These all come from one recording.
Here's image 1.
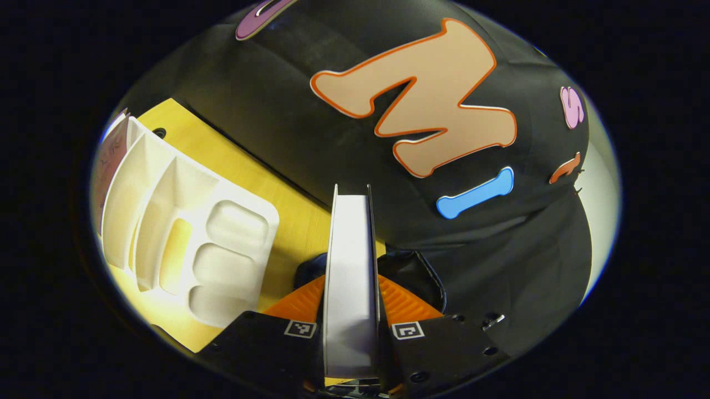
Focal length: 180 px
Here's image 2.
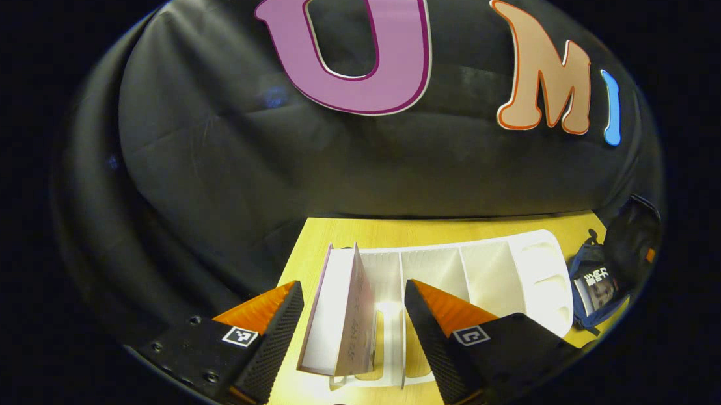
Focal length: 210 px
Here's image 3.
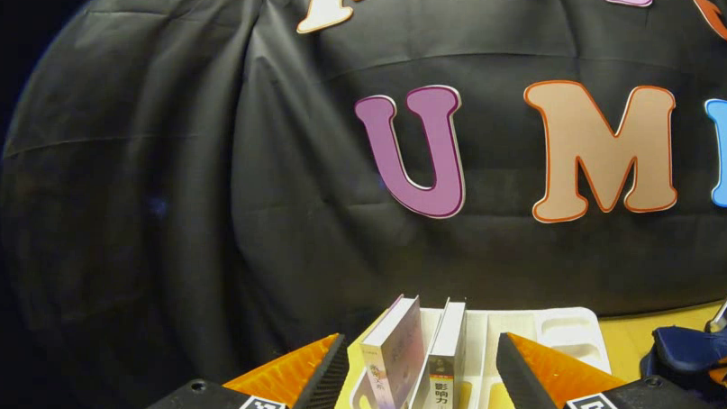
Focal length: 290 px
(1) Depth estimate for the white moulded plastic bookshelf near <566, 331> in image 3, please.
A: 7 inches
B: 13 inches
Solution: B
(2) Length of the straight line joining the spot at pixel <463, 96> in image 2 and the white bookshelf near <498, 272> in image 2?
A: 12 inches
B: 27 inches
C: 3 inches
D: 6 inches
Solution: A
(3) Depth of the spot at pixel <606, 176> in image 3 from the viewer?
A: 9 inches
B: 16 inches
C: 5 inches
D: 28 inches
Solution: B
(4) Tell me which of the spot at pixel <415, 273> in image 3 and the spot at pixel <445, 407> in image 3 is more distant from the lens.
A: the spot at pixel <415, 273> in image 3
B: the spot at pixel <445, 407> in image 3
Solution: A
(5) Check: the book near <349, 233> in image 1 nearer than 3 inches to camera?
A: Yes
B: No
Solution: B
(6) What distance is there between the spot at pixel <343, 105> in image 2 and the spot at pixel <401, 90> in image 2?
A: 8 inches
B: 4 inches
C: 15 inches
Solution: B
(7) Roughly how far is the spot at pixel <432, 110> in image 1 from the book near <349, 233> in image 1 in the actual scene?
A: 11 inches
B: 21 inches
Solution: A
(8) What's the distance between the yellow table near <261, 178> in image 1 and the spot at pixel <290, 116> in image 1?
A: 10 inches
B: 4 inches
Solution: A
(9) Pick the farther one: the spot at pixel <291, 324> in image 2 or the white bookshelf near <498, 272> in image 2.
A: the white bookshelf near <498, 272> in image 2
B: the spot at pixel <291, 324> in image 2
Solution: A
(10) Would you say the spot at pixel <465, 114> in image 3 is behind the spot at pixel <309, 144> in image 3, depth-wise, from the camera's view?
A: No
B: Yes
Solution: A
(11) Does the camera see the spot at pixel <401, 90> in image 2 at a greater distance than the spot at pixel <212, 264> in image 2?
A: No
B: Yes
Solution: A
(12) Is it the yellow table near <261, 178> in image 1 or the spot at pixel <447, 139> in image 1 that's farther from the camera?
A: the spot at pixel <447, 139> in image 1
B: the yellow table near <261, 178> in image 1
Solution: B
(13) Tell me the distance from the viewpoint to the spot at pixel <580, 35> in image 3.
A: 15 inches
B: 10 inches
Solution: A
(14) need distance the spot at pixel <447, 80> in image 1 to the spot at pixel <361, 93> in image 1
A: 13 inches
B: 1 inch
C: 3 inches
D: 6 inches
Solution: D
